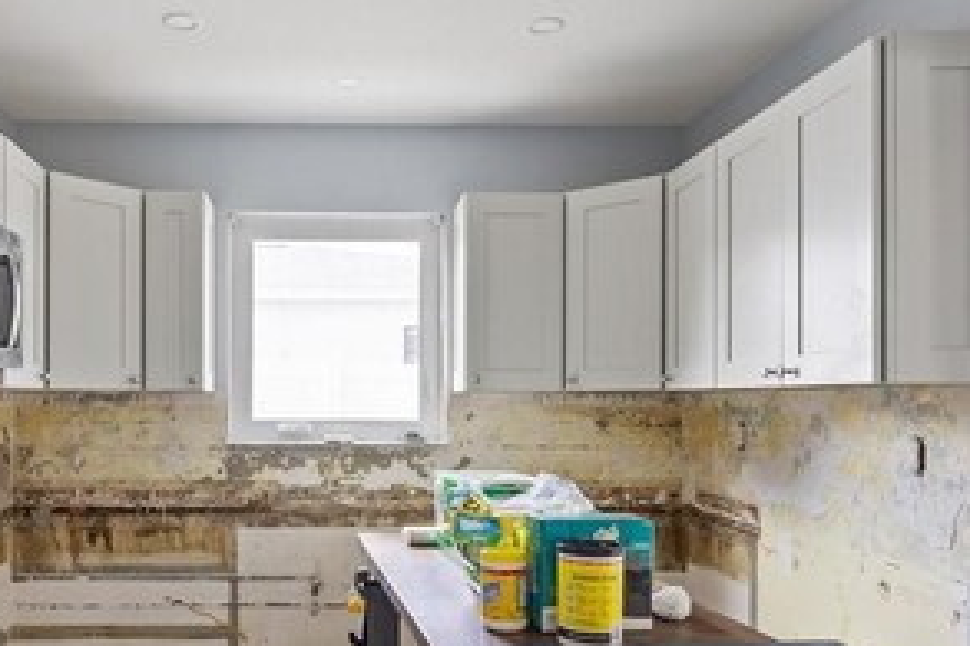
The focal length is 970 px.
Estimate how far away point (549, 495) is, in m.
2.787
